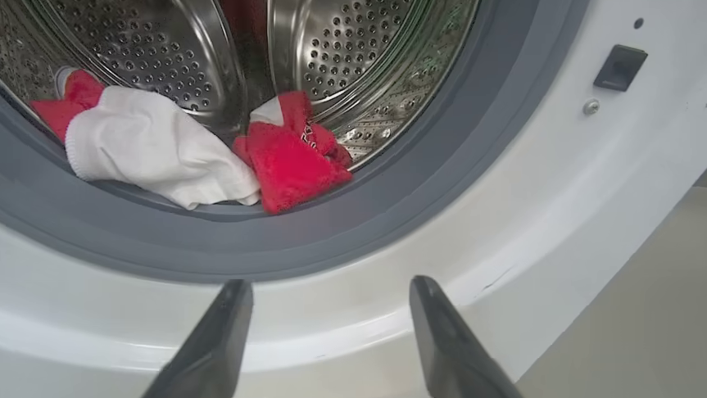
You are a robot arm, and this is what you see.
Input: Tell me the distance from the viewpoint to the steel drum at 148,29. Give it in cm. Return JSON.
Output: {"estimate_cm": 50.3}
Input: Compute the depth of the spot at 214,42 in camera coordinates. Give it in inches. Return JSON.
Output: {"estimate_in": 20.2}
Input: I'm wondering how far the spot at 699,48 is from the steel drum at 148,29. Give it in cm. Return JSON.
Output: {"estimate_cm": 53.2}
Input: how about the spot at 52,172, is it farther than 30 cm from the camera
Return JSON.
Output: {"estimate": false}
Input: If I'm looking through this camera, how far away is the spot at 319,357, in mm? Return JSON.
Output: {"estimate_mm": 301}
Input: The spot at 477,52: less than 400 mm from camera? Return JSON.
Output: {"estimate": true}
